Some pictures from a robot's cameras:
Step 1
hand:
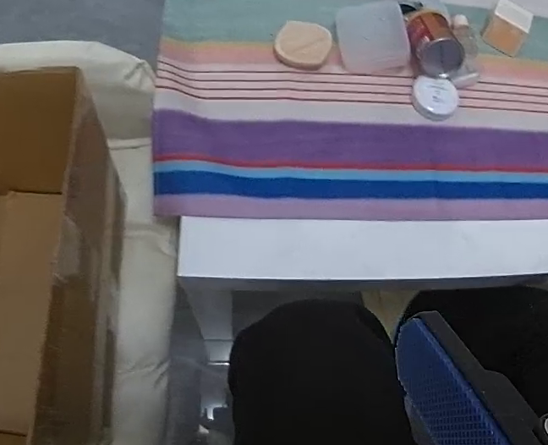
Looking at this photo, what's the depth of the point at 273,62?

567 millimetres.

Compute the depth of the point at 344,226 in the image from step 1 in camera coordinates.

504 millimetres.

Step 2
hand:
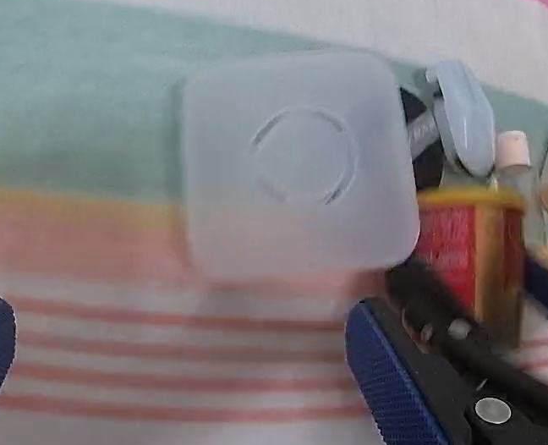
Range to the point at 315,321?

208 millimetres.

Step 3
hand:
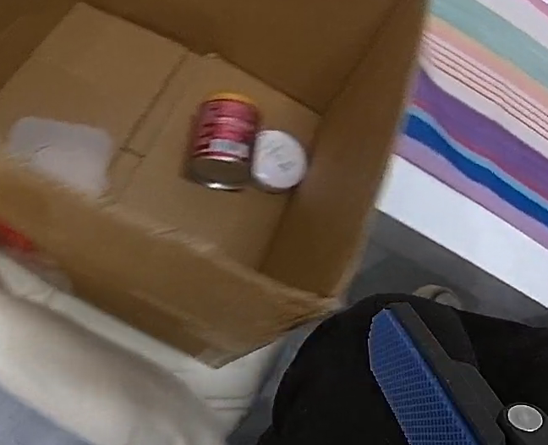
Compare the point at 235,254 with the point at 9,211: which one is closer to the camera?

The point at 9,211.

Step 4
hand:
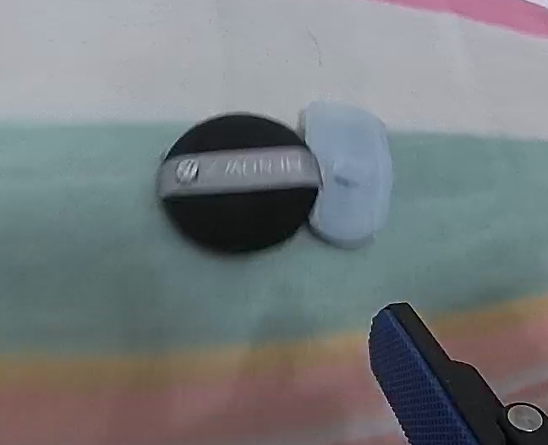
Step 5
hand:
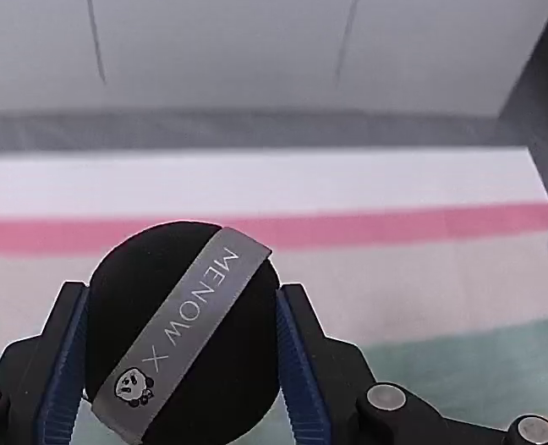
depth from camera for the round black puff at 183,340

109 millimetres.

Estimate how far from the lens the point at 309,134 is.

1049 millimetres.

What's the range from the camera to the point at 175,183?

415 millimetres.

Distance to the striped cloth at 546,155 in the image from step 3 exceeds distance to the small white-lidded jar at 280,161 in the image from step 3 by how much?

80 millimetres.

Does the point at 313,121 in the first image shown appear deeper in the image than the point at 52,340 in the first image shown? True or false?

True.

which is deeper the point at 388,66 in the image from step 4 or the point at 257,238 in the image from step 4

The point at 388,66 in the image from step 4.

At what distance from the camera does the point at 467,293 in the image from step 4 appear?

214 millimetres.

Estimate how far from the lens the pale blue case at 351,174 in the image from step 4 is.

197 millimetres.

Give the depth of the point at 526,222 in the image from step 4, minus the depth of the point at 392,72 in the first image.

-334 millimetres.

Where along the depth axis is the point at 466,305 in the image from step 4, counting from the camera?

212 millimetres.

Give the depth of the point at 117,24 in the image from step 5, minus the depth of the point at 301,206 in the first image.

320 millimetres.

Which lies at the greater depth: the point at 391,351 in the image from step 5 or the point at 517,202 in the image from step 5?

The point at 517,202 in the image from step 5.

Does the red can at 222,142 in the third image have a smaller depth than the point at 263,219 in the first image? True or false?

True.

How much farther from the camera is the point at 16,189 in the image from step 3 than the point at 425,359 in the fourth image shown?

113 millimetres.

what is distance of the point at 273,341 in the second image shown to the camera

200 millimetres.

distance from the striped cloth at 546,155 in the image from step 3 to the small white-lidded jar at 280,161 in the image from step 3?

317 millimetres.

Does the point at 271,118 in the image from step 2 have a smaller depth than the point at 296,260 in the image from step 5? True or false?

True.

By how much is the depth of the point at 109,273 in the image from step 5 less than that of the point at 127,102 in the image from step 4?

70 millimetres.

